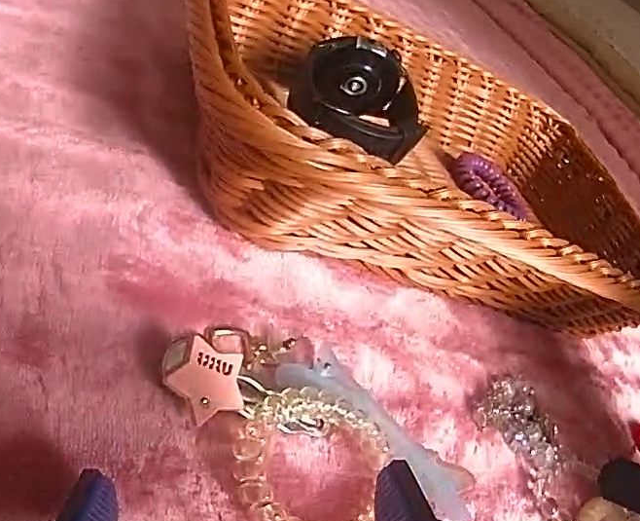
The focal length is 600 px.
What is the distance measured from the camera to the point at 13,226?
0.534 ft

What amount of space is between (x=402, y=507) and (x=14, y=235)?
0.13m

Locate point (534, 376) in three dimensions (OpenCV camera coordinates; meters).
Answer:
(0.101, 0.051, 0.262)

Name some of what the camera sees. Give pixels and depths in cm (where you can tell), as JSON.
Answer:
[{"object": "black watch", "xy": [353, 86], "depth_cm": 28.9}, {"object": "pink star charm", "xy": [207, 373], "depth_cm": 15.4}, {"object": "purple coil hair tie", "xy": [482, 177]}, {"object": "clear coil bracelet", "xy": [298, 465]}, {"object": "wicker basket", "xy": [347, 232], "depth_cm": 20.6}]

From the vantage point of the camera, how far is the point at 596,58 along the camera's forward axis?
1.19m

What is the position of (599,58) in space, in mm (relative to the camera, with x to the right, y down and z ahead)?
(631, -460, 1187)

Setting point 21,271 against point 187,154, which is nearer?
point 21,271

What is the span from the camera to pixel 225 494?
14.1cm

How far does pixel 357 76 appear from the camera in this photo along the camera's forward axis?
286 millimetres

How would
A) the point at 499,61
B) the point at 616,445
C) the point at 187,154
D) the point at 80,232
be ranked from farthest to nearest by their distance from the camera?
1. the point at 499,61
2. the point at 616,445
3. the point at 187,154
4. the point at 80,232

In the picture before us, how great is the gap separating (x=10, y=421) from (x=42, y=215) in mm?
73

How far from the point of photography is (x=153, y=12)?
12.43 inches

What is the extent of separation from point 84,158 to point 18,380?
96mm

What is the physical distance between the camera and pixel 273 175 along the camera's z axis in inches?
6.75

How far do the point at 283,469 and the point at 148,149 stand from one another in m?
0.13

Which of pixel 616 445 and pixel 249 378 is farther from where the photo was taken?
pixel 616 445

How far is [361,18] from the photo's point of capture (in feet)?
1.06

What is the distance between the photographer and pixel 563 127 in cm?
39.6
